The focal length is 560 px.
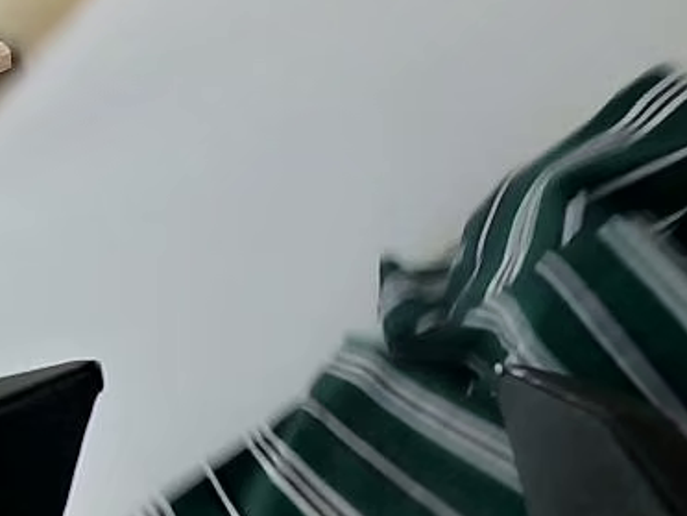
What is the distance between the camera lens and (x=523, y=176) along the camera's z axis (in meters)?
0.195

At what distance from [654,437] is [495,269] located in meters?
0.101

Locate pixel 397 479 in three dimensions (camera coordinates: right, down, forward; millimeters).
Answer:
(15, 62, 154)

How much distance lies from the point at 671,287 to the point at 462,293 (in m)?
0.050

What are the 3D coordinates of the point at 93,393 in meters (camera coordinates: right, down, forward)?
(-0.043, 0.023, 0.090)

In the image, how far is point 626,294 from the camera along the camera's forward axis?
0.145 meters

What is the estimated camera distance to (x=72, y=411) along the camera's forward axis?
3.23 inches

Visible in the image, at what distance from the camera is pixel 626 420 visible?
2.77 inches

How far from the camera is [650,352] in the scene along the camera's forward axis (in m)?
0.137

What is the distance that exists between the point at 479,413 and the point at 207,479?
8.5 cm

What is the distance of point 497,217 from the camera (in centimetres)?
18.2

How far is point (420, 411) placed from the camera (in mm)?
166

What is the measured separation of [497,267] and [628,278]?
1.27 inches

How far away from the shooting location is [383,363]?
0.593 feet

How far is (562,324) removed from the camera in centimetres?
14.4

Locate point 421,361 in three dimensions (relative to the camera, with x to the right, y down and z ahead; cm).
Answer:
(2.4, 3.2, 17.2)

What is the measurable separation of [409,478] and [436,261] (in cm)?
8.4
